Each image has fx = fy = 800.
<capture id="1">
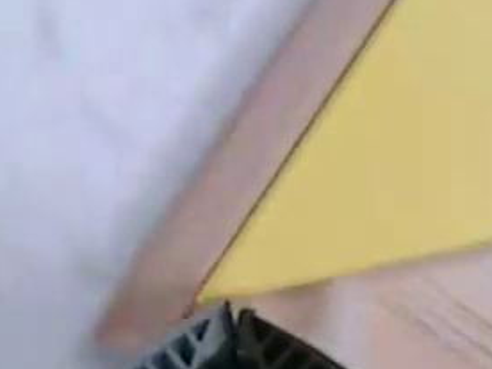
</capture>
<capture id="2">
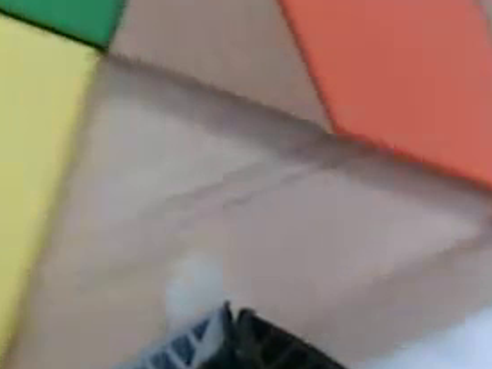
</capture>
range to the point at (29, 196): 116mm
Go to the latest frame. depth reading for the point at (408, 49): 112mm
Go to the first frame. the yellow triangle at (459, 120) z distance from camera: 129mm
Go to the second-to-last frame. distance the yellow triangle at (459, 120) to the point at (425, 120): 6mm
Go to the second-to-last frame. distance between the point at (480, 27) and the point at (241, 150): 44mm
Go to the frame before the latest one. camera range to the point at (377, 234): 128mm
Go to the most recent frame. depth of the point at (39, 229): 119mm
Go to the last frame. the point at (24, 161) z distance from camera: 115mm
